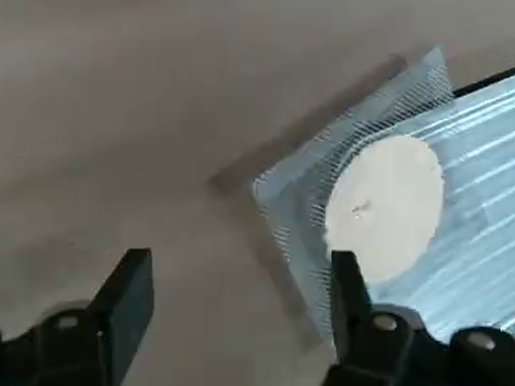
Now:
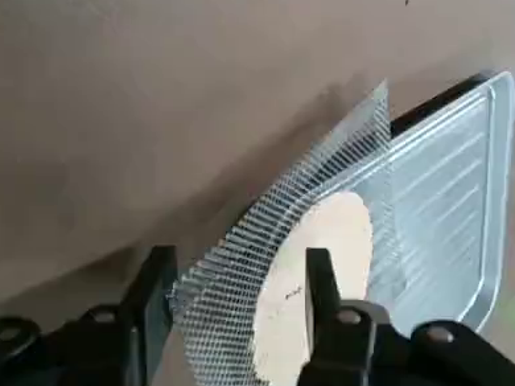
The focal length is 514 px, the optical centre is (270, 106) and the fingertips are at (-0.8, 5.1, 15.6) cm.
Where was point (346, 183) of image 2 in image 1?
[408, 128]
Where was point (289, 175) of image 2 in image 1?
[343, 120]
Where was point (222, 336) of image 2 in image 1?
[295, 225]
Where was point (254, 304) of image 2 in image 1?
[322, 209]
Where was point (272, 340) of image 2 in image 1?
[340, 238]
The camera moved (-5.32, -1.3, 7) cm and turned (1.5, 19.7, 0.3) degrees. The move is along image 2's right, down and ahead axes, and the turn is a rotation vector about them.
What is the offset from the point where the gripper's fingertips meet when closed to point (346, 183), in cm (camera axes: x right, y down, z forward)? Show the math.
In image 1: (408, 128)
Lens distortion: small
Corrected for the turn = (408, 128) rotated by (-1.5, -19.7, -0.3) degrees = (228, 140)
Shift in x = 228 - 346 = -118 px
Pixels from centre = 228 - 270 = -42 px
Depth = (focal length * move right - pixels from centre * move ahead) / shift = (514 * (-5.32) - (-42) * 7) / (-118) = (-2734.48 - (-294)) / (-118) = -2440.48 / (-118) = 20.7 cm
Right of the camera = (x - centre x) * depth / focal length = (346 - 270) * 20.7 / 514 = 3.1 cm
Down from the camera = (y - centre y) * depth / focal length = (183 - 106) * 20.7 / 514 = 3.1 cm
Offset = (right, down, depth) - fingertips = (3.1, 3.1, 20.7) - (-0.8, 5.1, 15.6) = (3.9, -2.0, 5.1) cm
Is that point where the fingertips would close? no
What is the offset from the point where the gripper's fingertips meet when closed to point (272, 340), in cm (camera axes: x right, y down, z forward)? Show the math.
In image 1: (340, 238)
Lens distortion: small
Corrected for the turn = (340, 238) rotated by (-1.5, -19.7, -0.3) degrees = (162, 254)
Shift in x = 162 - 272 = -110 px
Pixels from centre = 162 - 270 = -108 px
Depth = (focal length * move right - pixels from centre * move ahead) / shift = (514 * (-5.32) - (-108) * 7) / (-110) = (-2734.48 - (-756)) / (-110) = -1978.48 / (-110) = 18.0 cm
Right of the camera = (x - centre x) * depth / focal length = (272 - 270) * 18.0 / 514 = 0.1 cm
Down from the camera = (y - centre y) * depth / focal length = (340 - 106) * 18.0 / 514 = 8.2 cm
Offset = (right, down, depth) - fingertips = (0.1, 8.2, 18.0) - (-0.8, 5.1, 15.6) = (0.9, 3.1, 2.4) cm
Is that point where the fingertips would close? no
